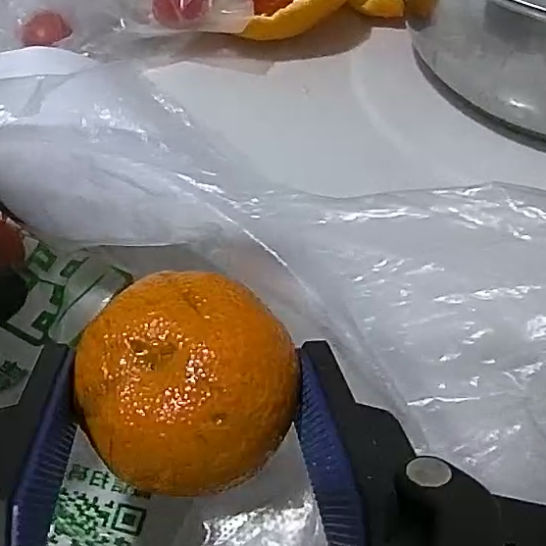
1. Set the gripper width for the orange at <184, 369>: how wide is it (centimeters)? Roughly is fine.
4 centimeters
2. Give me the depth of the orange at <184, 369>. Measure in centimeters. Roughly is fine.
10 centimeters
